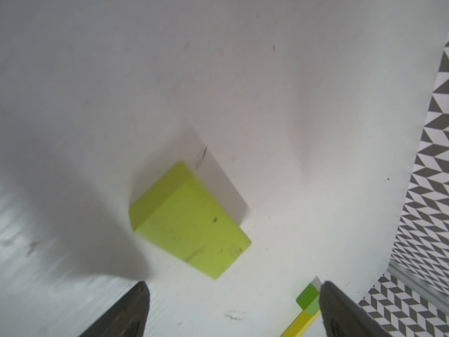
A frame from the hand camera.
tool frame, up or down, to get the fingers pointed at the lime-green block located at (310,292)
Down.
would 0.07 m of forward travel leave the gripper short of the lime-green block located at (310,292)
Yes.
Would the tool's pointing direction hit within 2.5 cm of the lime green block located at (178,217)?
No.
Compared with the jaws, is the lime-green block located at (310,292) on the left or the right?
right
